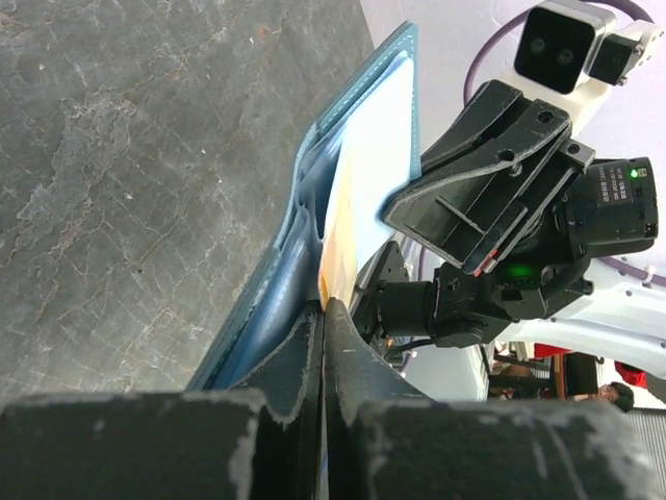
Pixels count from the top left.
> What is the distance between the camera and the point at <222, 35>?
13.4 inches.
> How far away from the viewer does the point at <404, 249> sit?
24.8 inches.
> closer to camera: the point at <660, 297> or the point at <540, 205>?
The point at <540, 205>.
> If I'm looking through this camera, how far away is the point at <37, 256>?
8.3 inches.
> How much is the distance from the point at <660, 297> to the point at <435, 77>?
16.3 inches.
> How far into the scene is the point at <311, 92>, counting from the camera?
17.7 inches.
